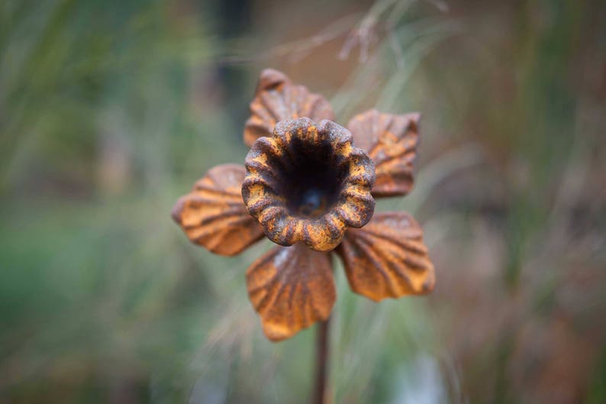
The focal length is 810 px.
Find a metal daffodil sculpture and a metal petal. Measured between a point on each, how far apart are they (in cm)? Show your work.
Metal daffodil sculpture: pixel (312, 207), depth: about 32.6 cm
Metal petal: pixel (291, 289), depth: about 32.8 cm
Offset across the image: about 3.4 cm
Depth offset = 32.8 - 32.6 = 0.2 cm
Straight-line distance = sqrt(offset across the image^2 + depth offset^2) = sqrt(3.4^2 + 0.2^2) = 3.4 cm
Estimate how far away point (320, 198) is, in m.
0.325
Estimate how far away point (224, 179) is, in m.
0.342
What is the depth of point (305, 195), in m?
0.326
